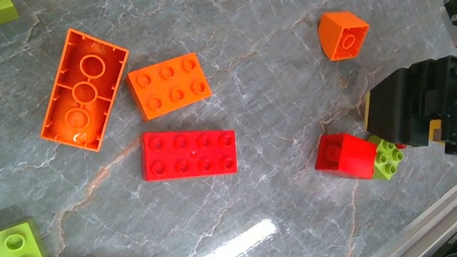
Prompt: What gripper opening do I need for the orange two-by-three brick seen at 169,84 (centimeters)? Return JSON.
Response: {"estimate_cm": 3.2}

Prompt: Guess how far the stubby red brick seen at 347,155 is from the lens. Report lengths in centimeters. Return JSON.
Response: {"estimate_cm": 27.3}

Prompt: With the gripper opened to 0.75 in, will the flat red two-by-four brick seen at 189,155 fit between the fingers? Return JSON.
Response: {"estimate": false}

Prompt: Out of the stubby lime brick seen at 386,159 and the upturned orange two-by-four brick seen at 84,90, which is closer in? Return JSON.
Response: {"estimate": "upturned orange two-by-four brick"}

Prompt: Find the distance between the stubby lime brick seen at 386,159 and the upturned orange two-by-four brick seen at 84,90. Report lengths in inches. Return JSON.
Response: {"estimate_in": 9.9}

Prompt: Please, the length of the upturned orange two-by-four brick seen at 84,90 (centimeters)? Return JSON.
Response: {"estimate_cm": 6.3}

